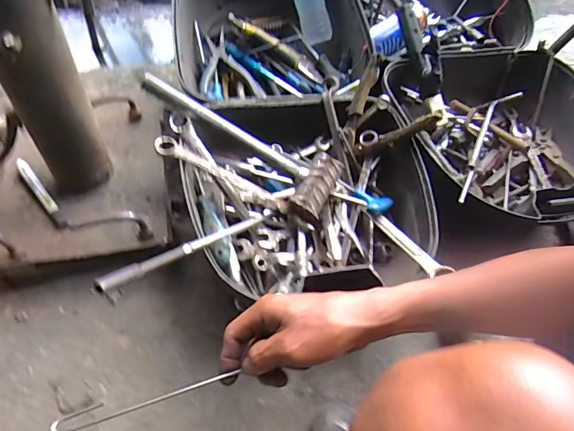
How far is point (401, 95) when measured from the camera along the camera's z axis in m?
0.861

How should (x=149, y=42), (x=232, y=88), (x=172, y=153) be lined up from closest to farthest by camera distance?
(x=172, y=153) < (x=232, y=88) < (x=149, y=42)

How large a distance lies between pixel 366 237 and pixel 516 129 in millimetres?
426

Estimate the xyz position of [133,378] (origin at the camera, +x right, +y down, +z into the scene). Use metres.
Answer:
(-0.211, 0.224, 0.554)

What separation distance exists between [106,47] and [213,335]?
3.749 ft

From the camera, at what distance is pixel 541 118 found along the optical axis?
3.017 feet

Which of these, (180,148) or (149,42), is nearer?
(180,148)

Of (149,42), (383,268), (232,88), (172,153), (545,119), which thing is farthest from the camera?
(149,42)

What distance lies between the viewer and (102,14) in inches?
50.09

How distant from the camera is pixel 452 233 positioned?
0.551 m

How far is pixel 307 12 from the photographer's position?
882 millimetres

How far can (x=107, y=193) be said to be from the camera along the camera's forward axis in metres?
0.655

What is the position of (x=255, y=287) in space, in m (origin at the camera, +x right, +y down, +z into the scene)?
(-0.048, 0.112, 0.621)

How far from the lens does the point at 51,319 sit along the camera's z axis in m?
0.595

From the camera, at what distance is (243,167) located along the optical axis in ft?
2.258

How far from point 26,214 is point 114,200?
12.4 centimetres

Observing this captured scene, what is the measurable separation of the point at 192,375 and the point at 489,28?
105.5 cm

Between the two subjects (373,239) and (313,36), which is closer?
(373,239)

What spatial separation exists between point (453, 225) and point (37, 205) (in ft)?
2.022

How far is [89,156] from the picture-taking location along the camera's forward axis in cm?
60.4

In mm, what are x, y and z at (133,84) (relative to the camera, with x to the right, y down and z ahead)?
(-336, -286, 904)

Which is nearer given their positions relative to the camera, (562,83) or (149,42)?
(562,83)

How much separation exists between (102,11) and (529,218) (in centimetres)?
131.6
